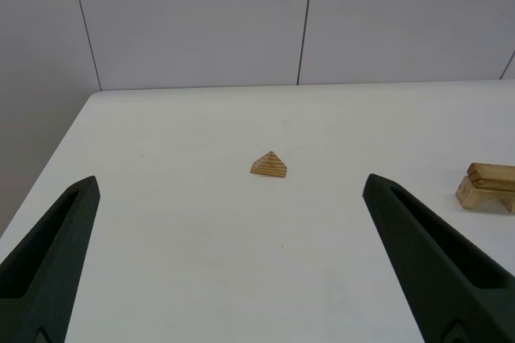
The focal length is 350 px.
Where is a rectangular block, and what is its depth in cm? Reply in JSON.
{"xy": [503, 176], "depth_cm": 39.0}
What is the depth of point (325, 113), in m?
0.608
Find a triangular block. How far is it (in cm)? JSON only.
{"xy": [269, 164], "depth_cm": 48.2}
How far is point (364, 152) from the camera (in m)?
0.515
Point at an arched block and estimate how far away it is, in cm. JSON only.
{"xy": [484, 197], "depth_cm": 40.2}
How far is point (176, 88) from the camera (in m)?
0.708
